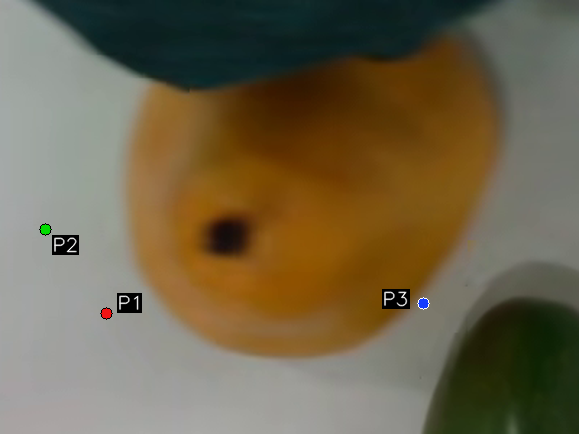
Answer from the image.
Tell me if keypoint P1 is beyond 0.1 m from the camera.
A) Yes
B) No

A

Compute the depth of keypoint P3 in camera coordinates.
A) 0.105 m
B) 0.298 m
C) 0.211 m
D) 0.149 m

C

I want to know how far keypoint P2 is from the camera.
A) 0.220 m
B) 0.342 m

A

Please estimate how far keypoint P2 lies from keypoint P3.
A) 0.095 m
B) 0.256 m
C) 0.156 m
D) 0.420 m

A

